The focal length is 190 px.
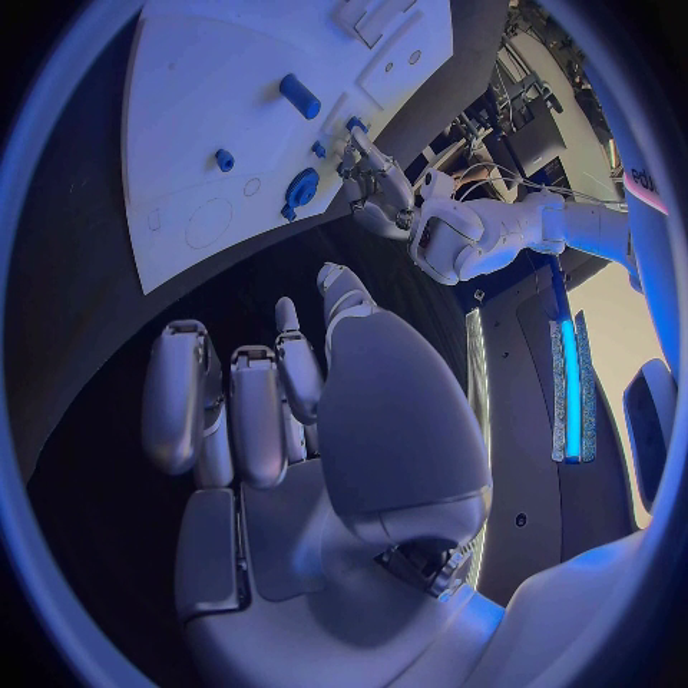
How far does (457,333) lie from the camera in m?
2.074

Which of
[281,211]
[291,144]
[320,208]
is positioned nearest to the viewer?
[291,144]

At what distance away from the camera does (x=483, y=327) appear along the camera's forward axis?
2150 mm

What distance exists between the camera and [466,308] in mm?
2614

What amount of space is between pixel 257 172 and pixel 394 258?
1411 millimetres

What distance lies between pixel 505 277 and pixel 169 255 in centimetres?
336.7

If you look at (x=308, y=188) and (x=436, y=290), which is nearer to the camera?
(x=308, y=188)

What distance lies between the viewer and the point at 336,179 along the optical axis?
33.2cm

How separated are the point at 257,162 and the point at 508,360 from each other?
229.8cm

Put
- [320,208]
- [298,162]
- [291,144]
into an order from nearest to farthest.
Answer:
[291,144]
[298,162]
[320,208]

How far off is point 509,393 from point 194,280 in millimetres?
2102

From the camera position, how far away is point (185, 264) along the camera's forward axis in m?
0.187

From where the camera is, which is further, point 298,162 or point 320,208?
point 320,208

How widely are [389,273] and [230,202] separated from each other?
1242 mm

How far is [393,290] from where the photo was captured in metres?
1.271

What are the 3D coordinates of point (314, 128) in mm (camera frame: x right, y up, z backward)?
(-29, 211, -179)

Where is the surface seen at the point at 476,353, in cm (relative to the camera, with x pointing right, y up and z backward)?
(166.0, -8.9, -198.0)

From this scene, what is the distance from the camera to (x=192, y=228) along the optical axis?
0.523 feet

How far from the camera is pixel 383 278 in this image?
1218 mm

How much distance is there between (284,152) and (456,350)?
2174mm

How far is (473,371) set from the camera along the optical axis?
1836mm

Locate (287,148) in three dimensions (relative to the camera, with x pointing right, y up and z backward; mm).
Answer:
(-60, 185, -179)

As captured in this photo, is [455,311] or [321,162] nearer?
[321,162]
